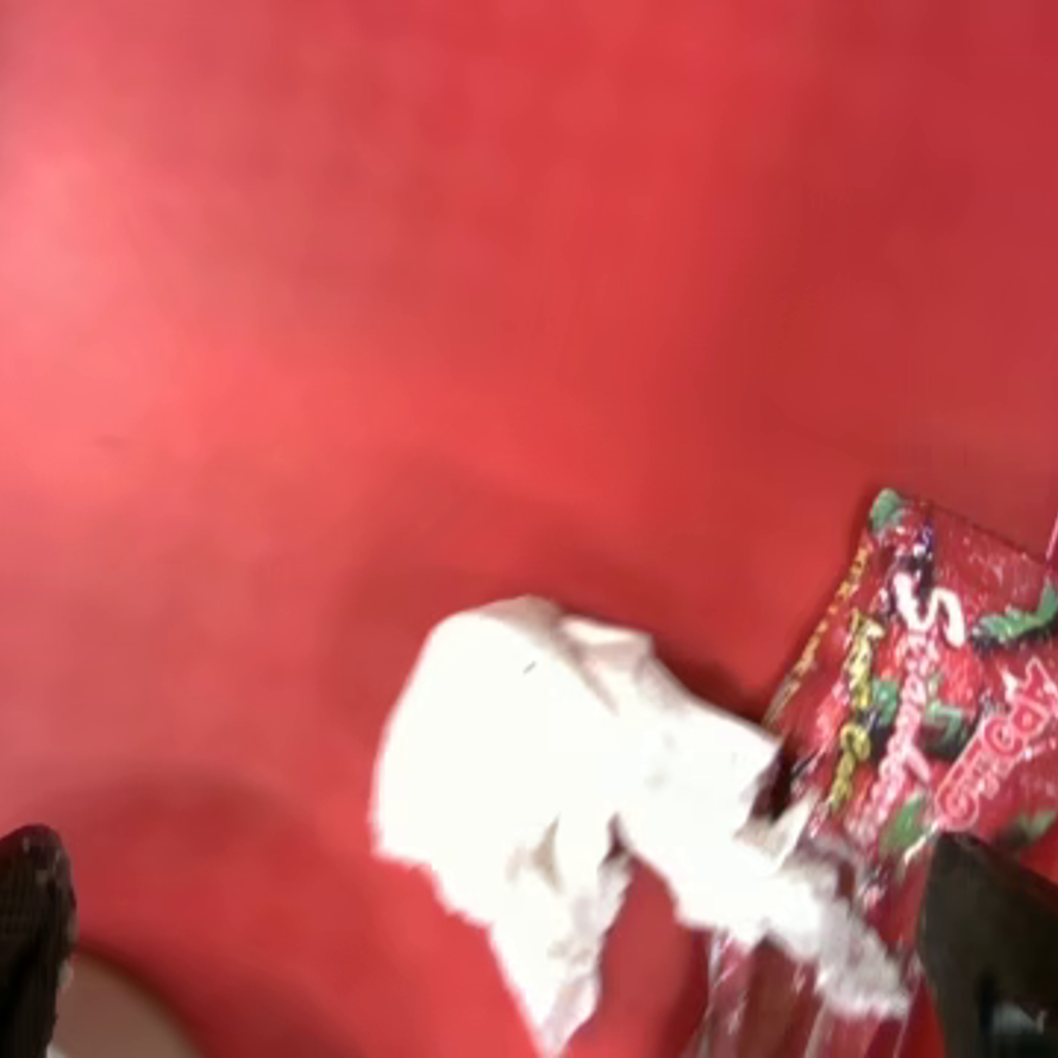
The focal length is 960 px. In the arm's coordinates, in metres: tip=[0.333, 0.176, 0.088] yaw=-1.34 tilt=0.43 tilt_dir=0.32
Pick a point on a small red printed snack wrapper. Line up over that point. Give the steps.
Small red printed snack wrapper: at (983, 665)
Going straight down, the gripper lands at: (508, 731)
Offset right in the image ≈ 0.086 m
Offset up in the image ≈ 0.009 m
Image right, in the arm's axes = (cos(yaw), sin(yaw)) = (cos(-1.34), sin(-1.34)) = (0.229, -0.973)
Image up, in the arm's axes = (-sin(yaw), cos(yaw)) = (0.973, 0.229)
Move = offset right × image right + offset up × image up = 0.086 × (0.229, -0.973) + 0.009 × (0.973, 0.229) = (0.028, -0.082) m
New position = tip + move = (0.333, 0.176) + (0.028, -0.082) = (0.361, 0.094) m
Distance to move = √(0.028² + (-0.082)²) = 0.087 m
Lined up before moving (within 0.02 m)? 0.087 ≥ 0.02, so no
